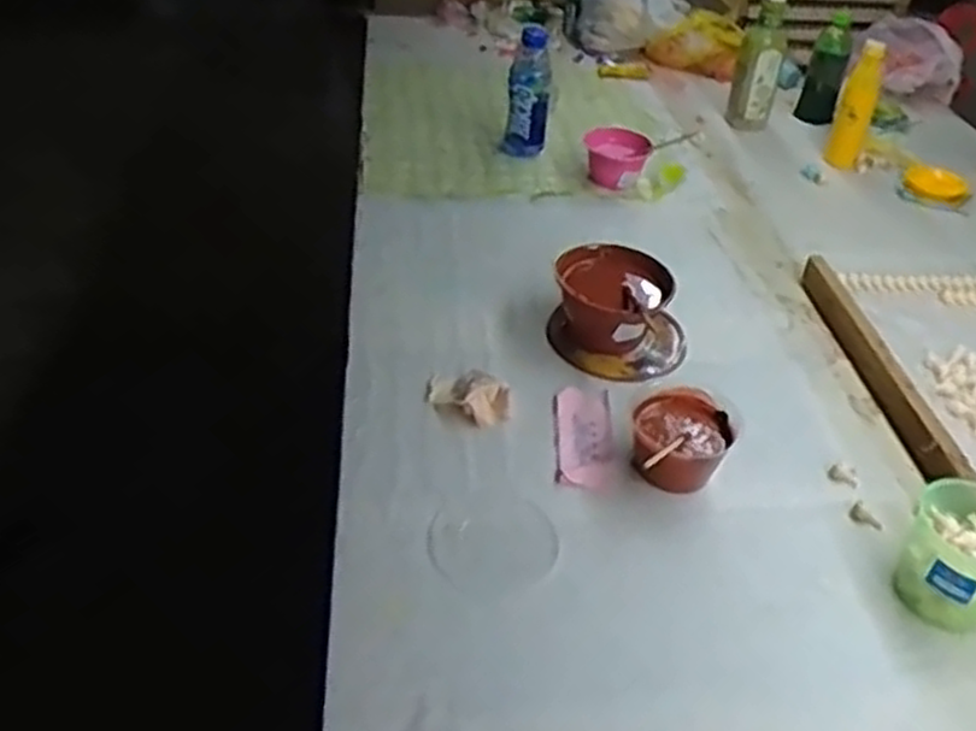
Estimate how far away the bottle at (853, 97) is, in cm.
153.2
